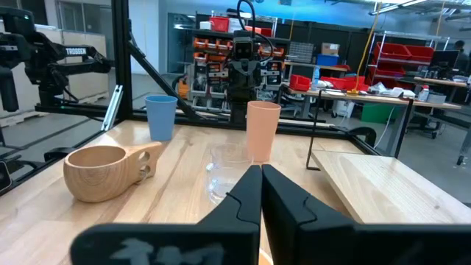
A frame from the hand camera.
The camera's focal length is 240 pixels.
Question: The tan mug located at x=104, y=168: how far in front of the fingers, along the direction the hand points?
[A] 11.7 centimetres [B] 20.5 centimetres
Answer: [B] 20.5 centimetres

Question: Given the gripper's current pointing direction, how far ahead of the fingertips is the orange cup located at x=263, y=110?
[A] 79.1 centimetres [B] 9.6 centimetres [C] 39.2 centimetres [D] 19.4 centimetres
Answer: [C] 39.2 centimetres

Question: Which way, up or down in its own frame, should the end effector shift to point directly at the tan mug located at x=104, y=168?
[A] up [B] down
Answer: [B] down

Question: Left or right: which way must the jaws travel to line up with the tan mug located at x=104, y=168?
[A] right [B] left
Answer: [B] left

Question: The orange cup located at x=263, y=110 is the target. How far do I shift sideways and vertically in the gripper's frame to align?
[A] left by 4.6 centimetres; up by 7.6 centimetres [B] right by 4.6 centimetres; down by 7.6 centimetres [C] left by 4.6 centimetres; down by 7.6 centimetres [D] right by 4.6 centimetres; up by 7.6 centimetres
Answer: [B] right by 4.6 centimetres; down by 7.6 centimetres

